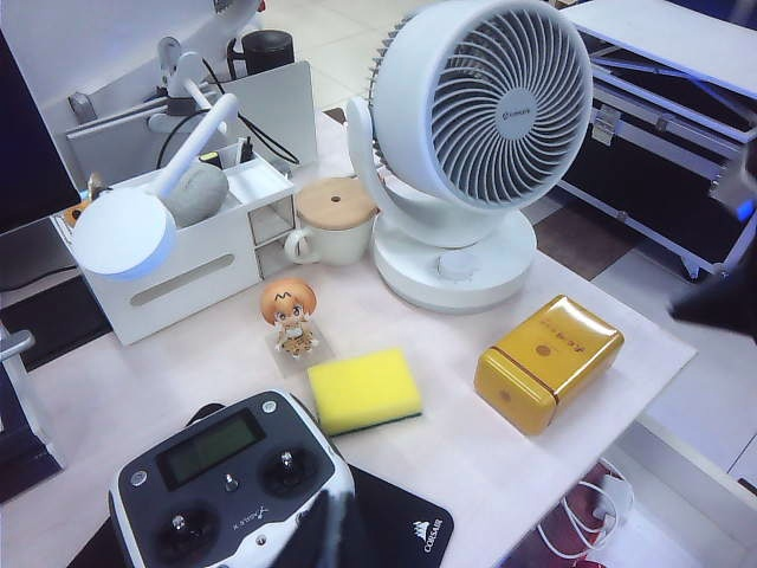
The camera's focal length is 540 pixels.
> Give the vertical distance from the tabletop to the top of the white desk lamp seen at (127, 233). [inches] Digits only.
11.0
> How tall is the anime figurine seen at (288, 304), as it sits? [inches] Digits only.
3.8
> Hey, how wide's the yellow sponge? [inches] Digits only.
3.8
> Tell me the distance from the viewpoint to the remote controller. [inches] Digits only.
16.9
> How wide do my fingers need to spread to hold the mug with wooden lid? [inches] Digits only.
3.5
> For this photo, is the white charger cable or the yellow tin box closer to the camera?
yellow tin box
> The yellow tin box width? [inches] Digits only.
3.3
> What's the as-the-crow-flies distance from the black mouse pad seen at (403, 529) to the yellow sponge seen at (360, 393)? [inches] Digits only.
5.1
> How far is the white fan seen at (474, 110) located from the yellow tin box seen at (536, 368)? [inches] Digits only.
9.8
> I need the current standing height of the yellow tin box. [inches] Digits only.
2.5
